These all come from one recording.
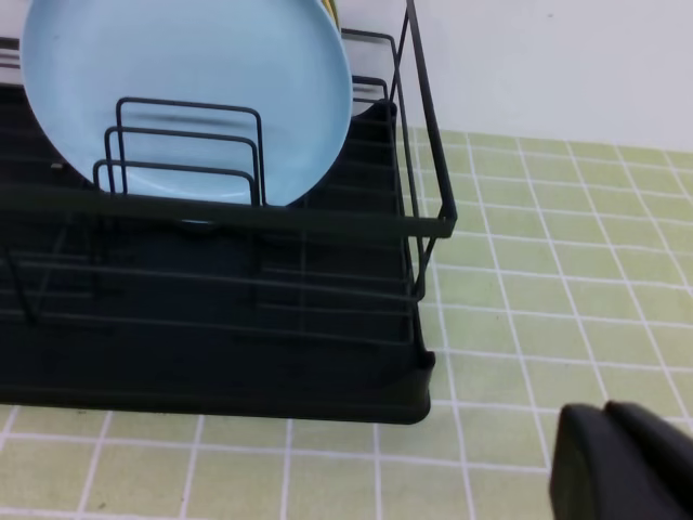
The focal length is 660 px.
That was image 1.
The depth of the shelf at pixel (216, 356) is 36.1 centimeters.
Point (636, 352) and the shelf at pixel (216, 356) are 26.4 centimeters apart.
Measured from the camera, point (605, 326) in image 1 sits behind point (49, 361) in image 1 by 8.9 centimeters.
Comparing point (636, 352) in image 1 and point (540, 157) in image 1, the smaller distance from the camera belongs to point (636, 352) in image 1.
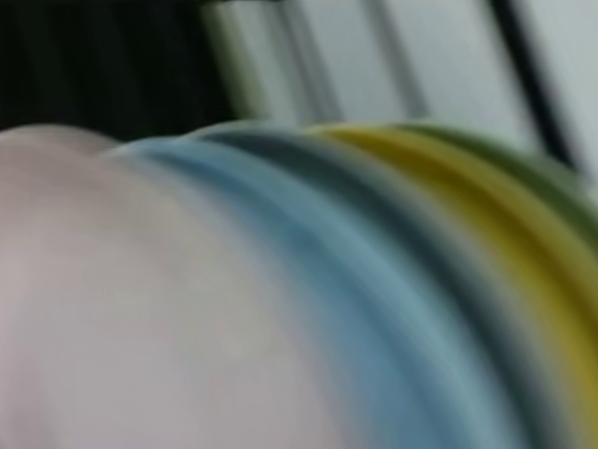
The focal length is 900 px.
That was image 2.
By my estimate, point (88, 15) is 37.8 centimeters from the camera.
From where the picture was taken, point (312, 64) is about 40.8 centimeters away.
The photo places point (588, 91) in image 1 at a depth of 56.5 centimeters.
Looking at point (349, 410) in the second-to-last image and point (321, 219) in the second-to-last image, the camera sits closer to point (321, 219) in the second-to-last image.
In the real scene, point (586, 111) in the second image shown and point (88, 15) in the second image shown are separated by 20.4 centimeters, point to point.
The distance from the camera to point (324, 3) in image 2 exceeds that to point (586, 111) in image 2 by 11.1 centimeters.
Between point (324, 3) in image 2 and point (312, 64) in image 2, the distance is 2.6 centimeters.
